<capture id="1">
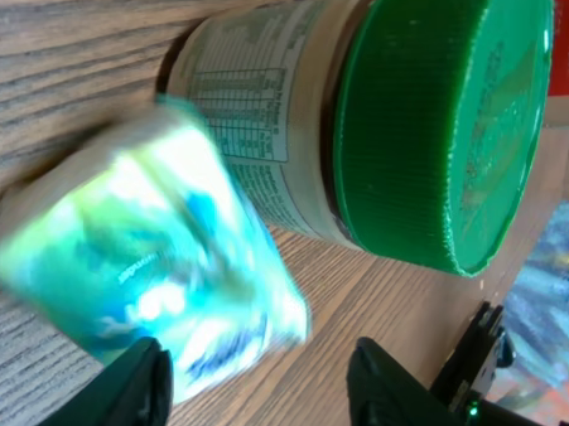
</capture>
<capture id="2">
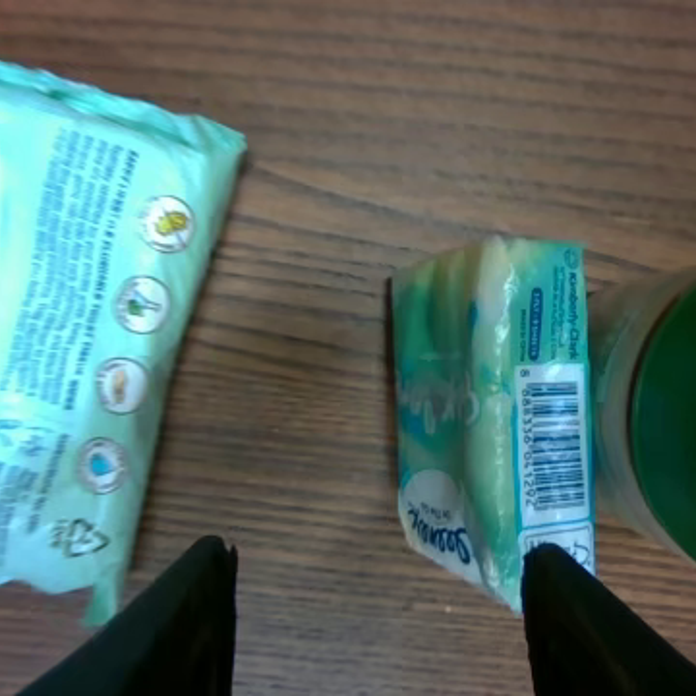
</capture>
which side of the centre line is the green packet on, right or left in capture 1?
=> left
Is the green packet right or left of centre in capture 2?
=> right
